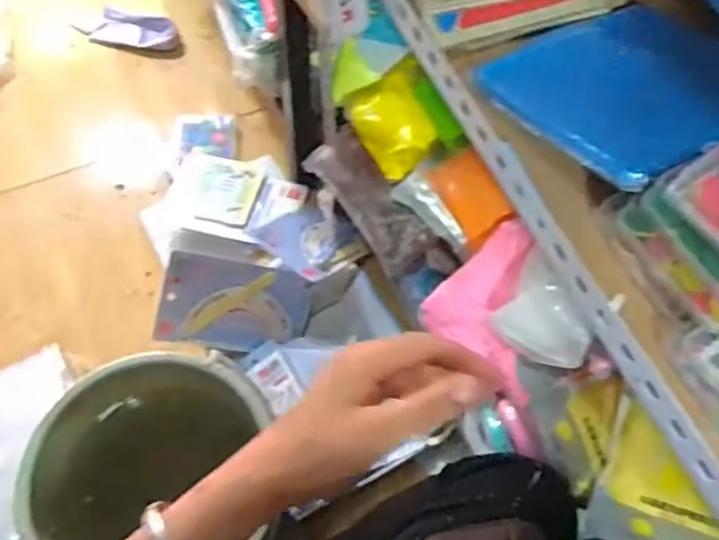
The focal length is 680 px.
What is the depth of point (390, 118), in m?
0.783
